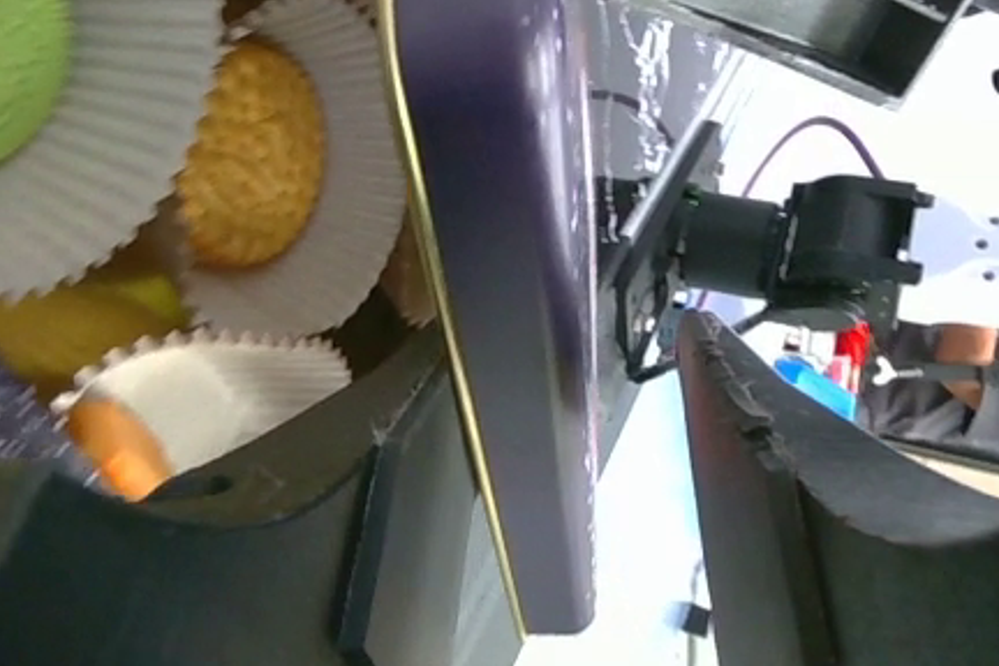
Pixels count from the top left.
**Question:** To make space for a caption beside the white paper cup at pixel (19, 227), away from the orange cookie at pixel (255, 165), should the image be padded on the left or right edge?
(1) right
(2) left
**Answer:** (2) left

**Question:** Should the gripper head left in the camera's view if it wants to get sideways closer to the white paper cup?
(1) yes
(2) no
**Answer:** (1) yes

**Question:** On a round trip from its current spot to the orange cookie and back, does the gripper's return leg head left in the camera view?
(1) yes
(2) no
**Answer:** (2) no

